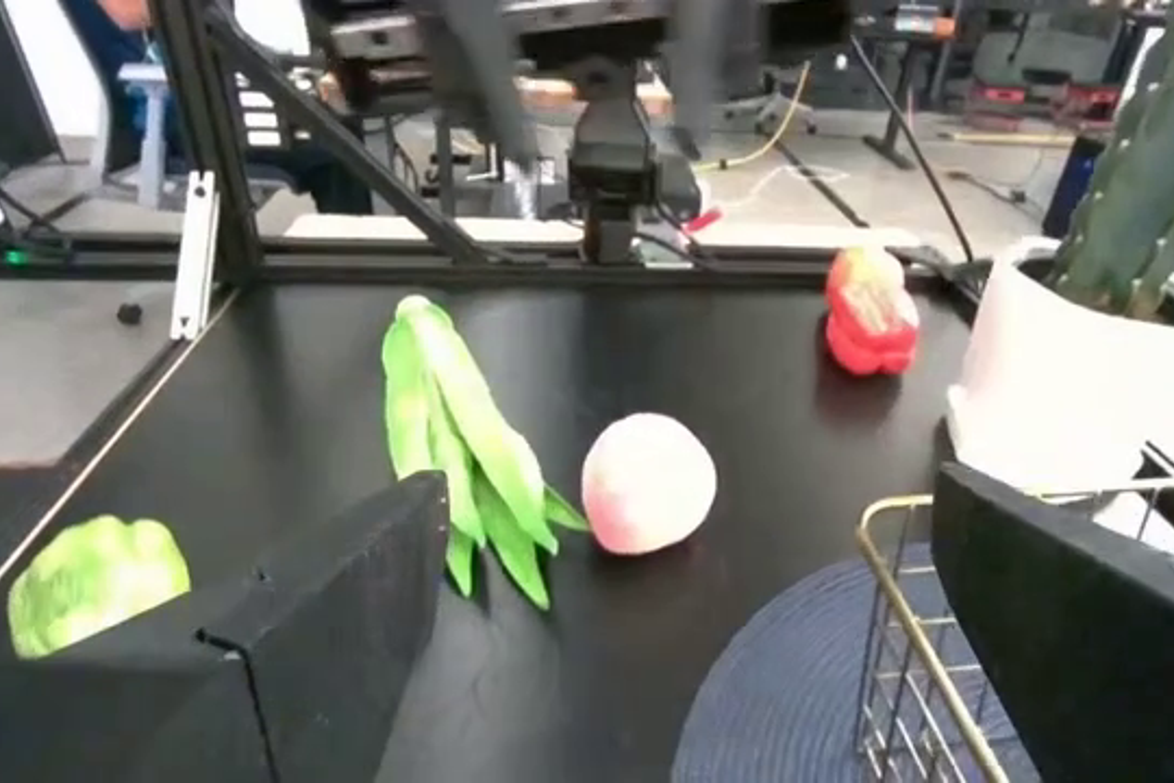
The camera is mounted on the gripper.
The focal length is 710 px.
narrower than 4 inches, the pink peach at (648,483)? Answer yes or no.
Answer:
yes
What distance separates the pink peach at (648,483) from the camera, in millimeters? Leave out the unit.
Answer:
382
